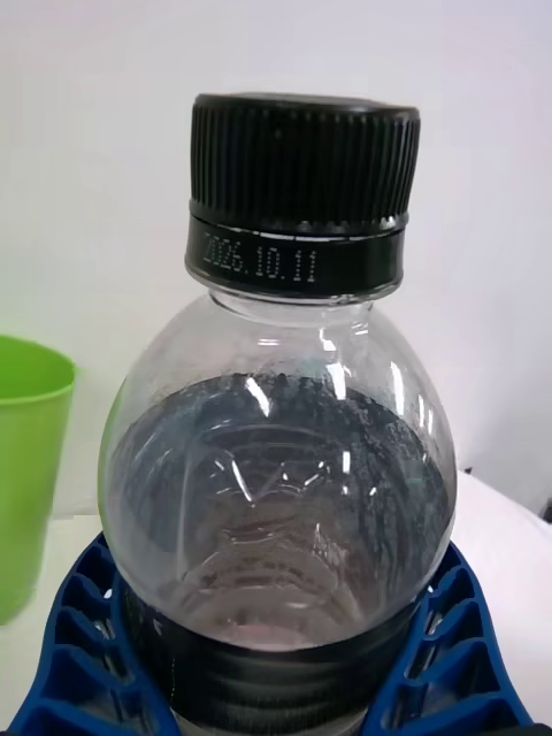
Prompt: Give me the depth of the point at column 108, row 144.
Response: 43.0 cm

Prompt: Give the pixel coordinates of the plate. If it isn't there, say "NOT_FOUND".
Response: NOT_FOUND

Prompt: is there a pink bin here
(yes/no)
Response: no

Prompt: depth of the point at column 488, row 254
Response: 78.7 cm

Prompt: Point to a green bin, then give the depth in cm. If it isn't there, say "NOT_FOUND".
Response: column 23, row 460, 35.4 cm

